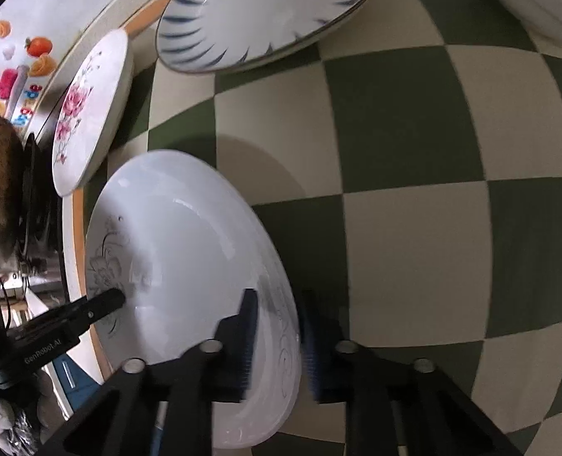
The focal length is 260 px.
lens-to-pixel 315,242 distance - 122 millimeters
distance camera to pixel 72,184 - 221 millimeters
line length pixel 354,242 to pixel 72,184 - 298 millimeters
further back: pixel 80,110 or pixel 476,169 - Pixel 80,110
